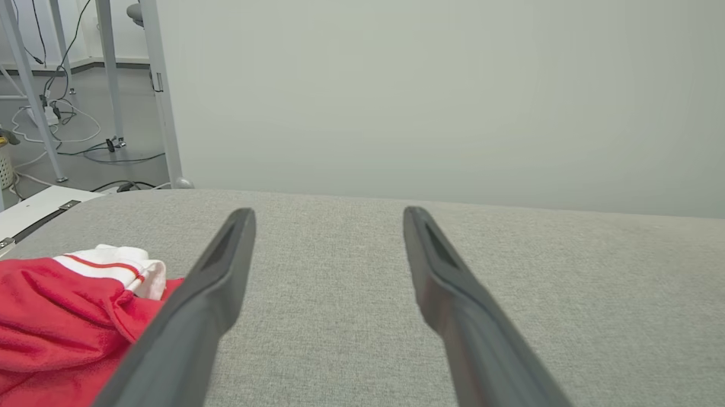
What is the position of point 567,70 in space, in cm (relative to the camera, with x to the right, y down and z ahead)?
(32.3, -21.2, 62.2)

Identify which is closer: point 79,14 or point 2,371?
point 2,371

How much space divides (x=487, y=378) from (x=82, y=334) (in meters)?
0.235

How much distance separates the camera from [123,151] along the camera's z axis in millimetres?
1425

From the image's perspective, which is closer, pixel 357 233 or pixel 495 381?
pixel 495 381

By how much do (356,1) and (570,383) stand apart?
0.546m

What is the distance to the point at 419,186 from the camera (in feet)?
2.397

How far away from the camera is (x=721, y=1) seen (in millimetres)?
570

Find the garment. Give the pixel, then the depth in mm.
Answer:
(11, 337), 180 mm

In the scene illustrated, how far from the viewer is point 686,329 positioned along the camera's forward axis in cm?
32.0

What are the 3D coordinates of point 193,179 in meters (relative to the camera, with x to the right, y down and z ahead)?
(-0.350, -0.049, 0.730)

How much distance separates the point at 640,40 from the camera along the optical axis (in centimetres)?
60.0

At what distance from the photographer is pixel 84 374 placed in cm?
19.8

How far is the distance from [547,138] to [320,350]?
1.920 ft

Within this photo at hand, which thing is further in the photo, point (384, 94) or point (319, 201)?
point (384, 94)

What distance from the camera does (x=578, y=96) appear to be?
644mm

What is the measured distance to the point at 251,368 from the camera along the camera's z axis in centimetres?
24.5

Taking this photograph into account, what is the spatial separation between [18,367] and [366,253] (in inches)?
10.61
